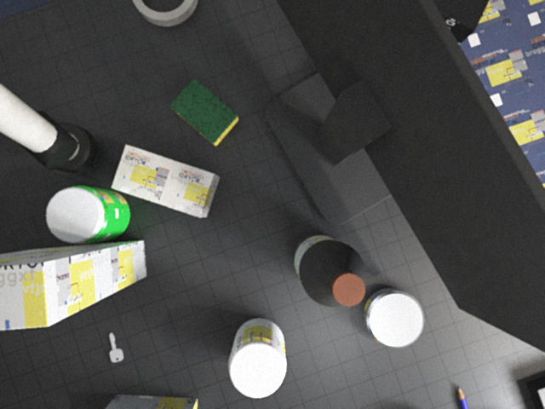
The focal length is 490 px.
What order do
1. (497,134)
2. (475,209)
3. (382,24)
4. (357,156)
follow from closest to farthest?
(497,134)
(382,24)
(475,209)
(357,156)

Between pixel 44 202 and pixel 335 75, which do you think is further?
pixel 44 202

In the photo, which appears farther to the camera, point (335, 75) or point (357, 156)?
point (357, 156)

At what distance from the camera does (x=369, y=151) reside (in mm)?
614

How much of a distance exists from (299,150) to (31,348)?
1.669 ft

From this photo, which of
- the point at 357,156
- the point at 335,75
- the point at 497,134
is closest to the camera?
the point at 497,134

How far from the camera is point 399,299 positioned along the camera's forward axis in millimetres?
718

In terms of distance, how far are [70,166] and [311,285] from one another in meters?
0.409

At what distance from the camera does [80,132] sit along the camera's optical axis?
0.721 meters

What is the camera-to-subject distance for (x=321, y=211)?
2.445 feet

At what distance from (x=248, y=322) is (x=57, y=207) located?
314mm

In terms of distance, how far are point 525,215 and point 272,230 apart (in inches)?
18.21

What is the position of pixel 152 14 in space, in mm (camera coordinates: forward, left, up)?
(735, 181, 285)

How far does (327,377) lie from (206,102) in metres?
0.453

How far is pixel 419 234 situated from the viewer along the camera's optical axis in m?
0.609

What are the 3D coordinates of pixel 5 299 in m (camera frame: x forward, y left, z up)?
(0.420, 0.229, -0.081)

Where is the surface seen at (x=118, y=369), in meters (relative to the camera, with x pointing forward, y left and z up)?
(0.750, 0.235, -0.252)

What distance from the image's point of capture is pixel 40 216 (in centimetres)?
75.4

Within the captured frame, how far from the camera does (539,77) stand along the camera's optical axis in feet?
4.786

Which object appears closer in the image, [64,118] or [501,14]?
[64,118]

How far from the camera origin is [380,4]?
0.356 m

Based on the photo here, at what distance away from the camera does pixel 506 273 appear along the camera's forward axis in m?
0.414

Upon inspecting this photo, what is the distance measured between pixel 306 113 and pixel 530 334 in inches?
17.22
